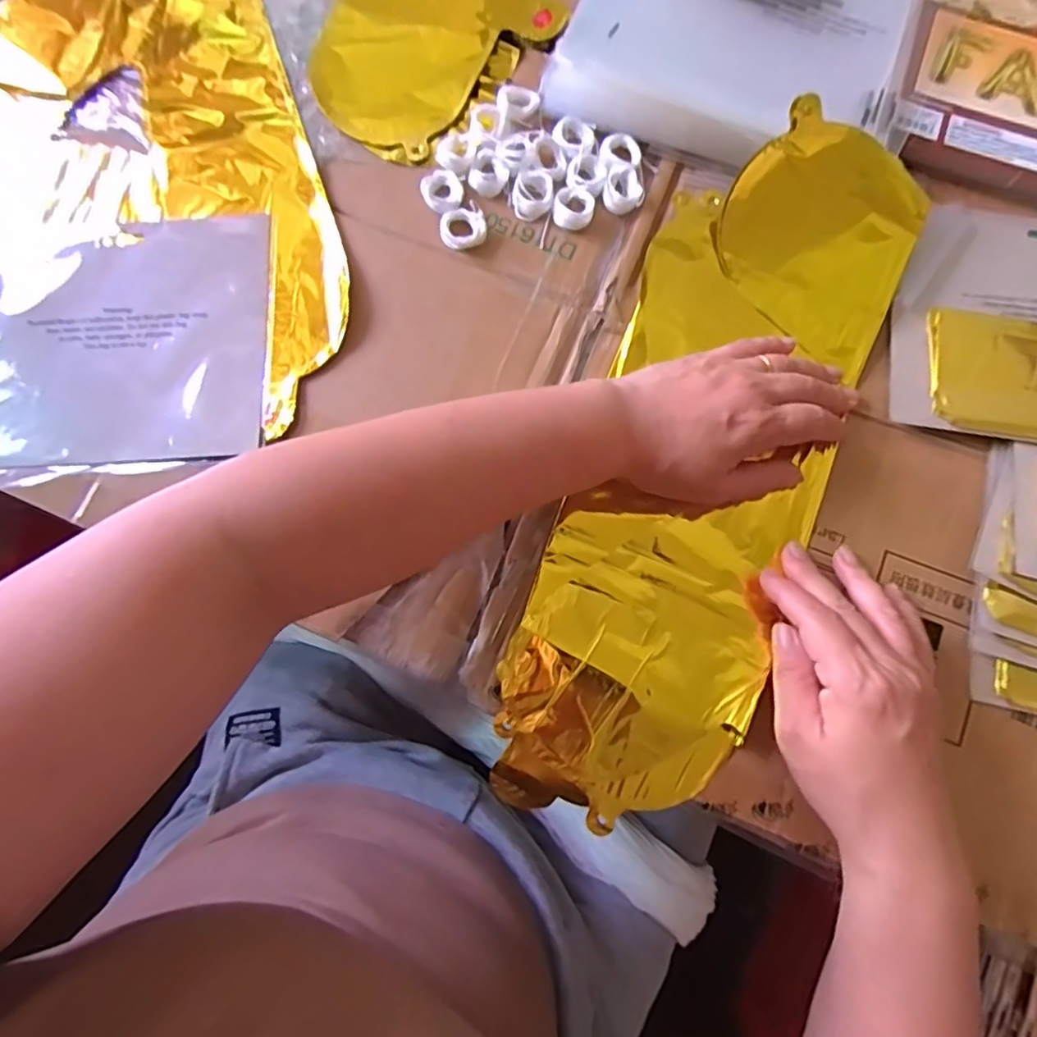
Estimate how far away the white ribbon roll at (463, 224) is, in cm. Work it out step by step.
Edges: (439, 228), (487, 228)
Real span ≈ 3.2 cm
Apparent span = 487 - 439 = 48 px
Focal length ≈ 600 px
Distance = focal length × real span / apparent span = 600 × 3.2 / 48 = 40.0 cm
